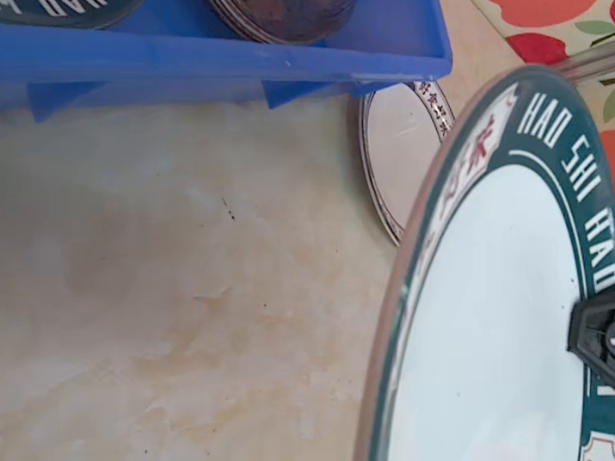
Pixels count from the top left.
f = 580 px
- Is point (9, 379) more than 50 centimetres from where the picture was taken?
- No
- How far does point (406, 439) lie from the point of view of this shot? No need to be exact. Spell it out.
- Thirteen centimetres
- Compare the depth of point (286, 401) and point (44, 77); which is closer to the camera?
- Point (44, 77)
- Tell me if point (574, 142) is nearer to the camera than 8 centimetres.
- No
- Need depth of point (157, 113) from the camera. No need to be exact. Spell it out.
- Thirty-two centimetres
